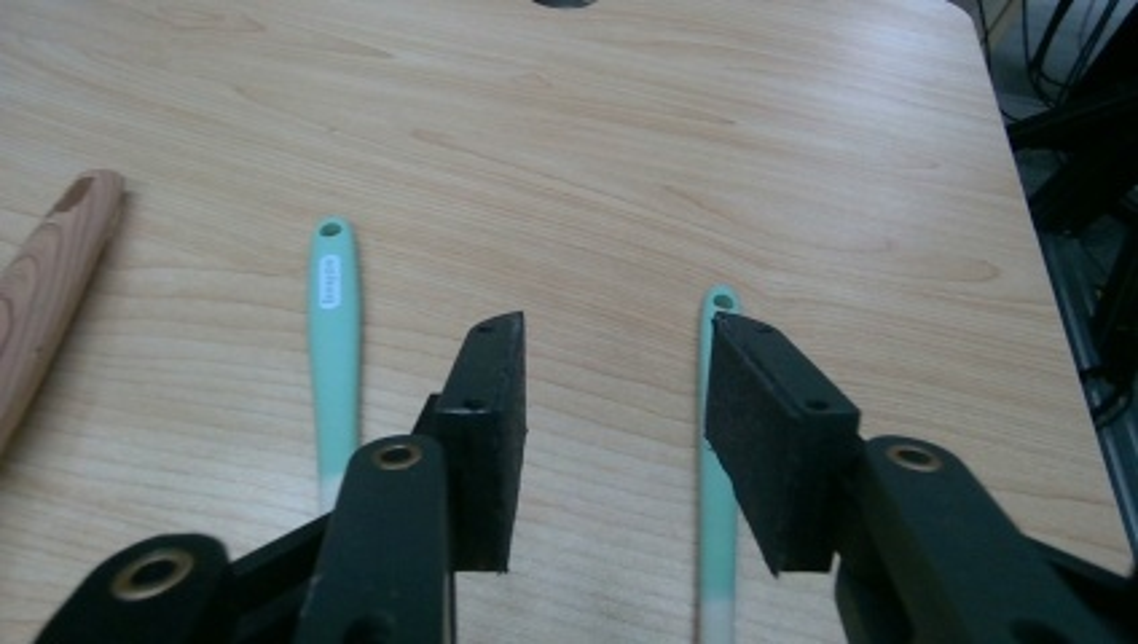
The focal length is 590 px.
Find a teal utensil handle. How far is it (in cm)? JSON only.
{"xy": [334, 266], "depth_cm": 20.5}
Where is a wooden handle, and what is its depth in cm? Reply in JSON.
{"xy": [49, 272], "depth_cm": 19.1}
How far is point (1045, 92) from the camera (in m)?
1.361
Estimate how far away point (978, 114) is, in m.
0.301
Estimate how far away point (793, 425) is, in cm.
7.1
